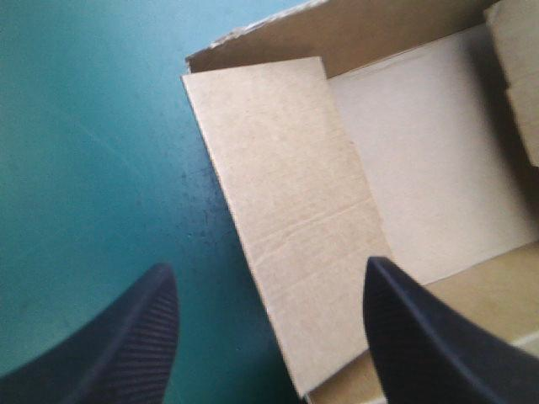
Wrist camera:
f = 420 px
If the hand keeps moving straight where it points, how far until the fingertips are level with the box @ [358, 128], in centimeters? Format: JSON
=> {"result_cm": 21.6}
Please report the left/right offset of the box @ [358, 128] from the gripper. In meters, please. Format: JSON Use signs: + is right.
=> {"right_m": 0.072}
